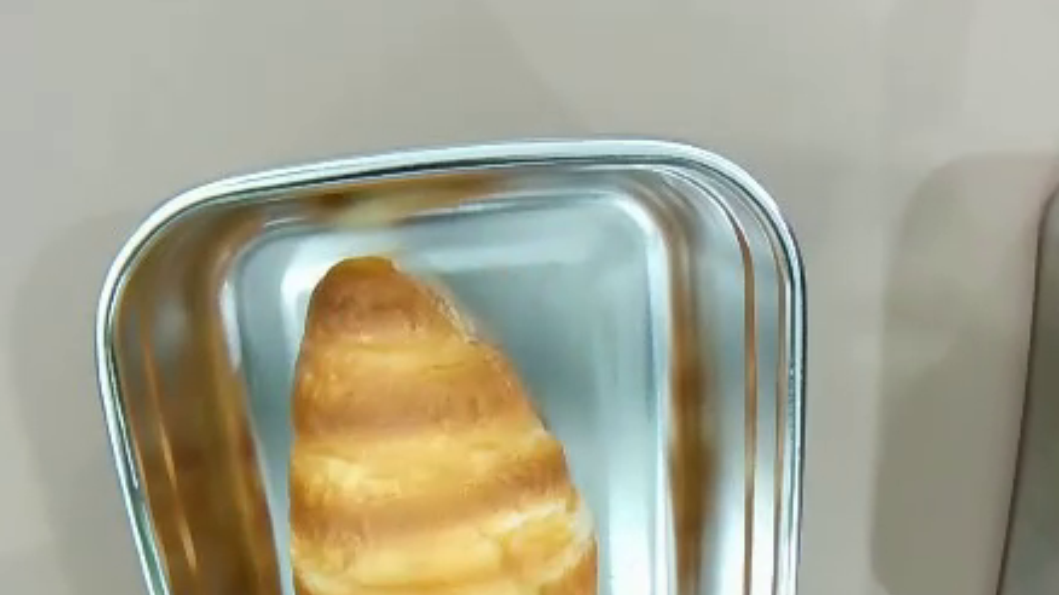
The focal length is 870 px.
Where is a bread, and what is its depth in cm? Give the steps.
Pixel: (441, 535)
Opposite edges: (291, 539), (593, 539)
Size in the image = 593 − 291 = 302 px
Real size ≈ 6.6 cm
Distance = focal length × real size ÷ size in the image = 870 × 6.6 ÷ 302 = 19.0 cm
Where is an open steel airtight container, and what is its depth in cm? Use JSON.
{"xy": [779, 426], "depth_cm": 16.6}
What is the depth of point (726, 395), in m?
0.187
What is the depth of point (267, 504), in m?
0.208
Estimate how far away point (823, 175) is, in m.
0.205
